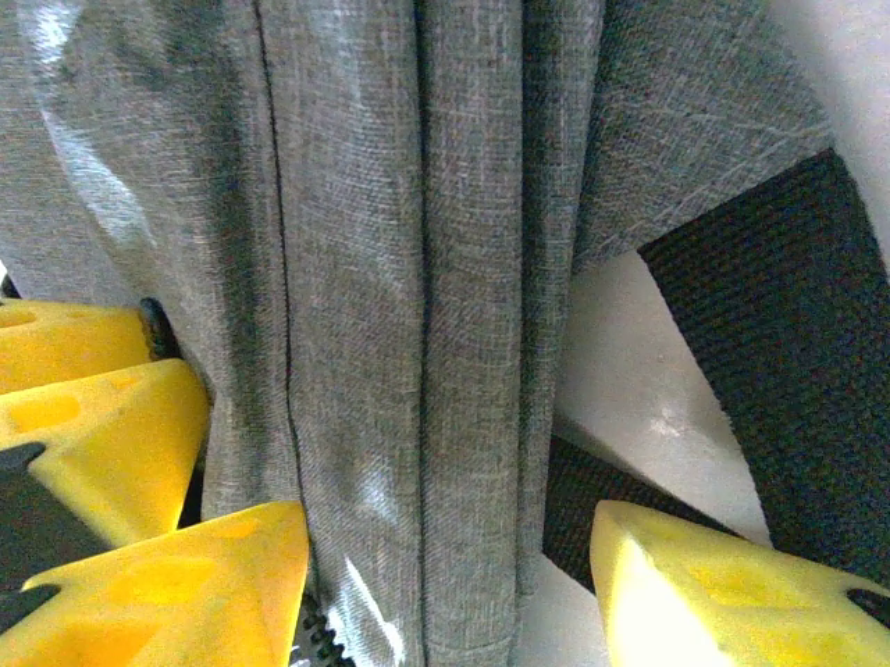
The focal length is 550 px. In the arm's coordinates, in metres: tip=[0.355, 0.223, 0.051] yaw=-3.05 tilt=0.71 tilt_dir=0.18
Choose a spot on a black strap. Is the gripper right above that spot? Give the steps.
Black strap: pixel (793, 348)
Going straight down, the gripper lands at: (450, 528)
Offset right in the image: about 0.035 m
Offset up in the image: about 0.036 m
Image right, in the arm's axes = (cos(yaw), sin(yaw)) = (cos(-3.05), sin(-3.05)) = (-0.996, -0.091)
Image up, in the arm's axes = (-sin(yaw), cos(yaw)) = (0.091, -0.996)
Move = offset right * image right + offset up * image up = 0.035 * (-0.996, -0.091) + 0.036 * (0.091, -0.996) = (-0.032, -0.039) m
Goal = tip + move = (0.355, 0.223) + (-0.032, -0.039) = (0.323, 0.184) m
Length of the move = sqrt((-0.032)^2 + (-0.039)^2) = 0.050 m
Lined up (within 0.02 m)? 0.050 >= 0.02, so no
